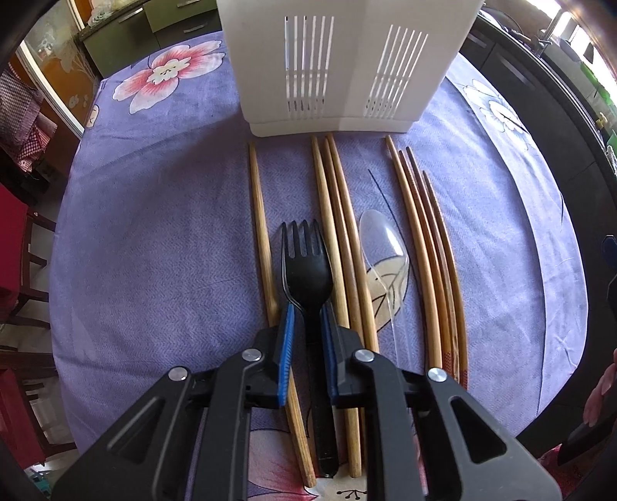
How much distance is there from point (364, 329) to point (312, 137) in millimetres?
134

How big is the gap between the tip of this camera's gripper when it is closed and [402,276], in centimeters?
6.2

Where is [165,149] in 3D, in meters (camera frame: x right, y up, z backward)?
(-0.115, 0.085, -0.156)

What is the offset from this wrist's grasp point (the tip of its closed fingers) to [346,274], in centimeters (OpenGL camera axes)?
(2.3, 2.2, -0.2)

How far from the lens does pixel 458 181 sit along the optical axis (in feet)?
0.515

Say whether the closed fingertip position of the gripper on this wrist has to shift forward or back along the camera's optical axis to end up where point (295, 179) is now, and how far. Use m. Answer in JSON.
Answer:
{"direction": "forward", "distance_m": 0.019}

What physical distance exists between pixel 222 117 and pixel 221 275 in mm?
132

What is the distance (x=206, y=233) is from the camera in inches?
5.45

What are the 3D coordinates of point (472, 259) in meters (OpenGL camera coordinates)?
(0.119, -0.005, -0.140)

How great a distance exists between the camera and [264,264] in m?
0.132

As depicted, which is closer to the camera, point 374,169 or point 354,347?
point 354,347

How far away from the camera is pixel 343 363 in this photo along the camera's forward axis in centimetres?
7.5

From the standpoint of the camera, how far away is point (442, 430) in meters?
0.042

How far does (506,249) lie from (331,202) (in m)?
0.151

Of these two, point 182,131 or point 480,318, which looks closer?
point 480,318

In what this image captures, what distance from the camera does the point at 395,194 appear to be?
0.150 m

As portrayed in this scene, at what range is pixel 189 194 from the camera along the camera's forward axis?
14.5 cm

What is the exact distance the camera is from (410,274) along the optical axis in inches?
5.34

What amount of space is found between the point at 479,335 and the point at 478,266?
0.161 feet

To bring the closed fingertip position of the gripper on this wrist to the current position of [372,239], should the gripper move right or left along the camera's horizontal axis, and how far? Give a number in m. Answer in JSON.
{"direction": "right", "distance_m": 0.041}

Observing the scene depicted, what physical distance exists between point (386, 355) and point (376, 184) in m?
0.110

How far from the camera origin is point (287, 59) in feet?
0.311

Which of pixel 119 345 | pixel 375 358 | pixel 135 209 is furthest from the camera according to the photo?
pixel 135 209

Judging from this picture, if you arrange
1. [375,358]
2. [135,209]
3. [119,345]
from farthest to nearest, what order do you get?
[135,209]
[119,345]
[375,358]

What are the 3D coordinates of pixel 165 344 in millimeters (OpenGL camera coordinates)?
(-86, -56, -118)

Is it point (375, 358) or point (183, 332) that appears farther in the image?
point (183, 332)

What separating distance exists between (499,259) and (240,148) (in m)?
0.217
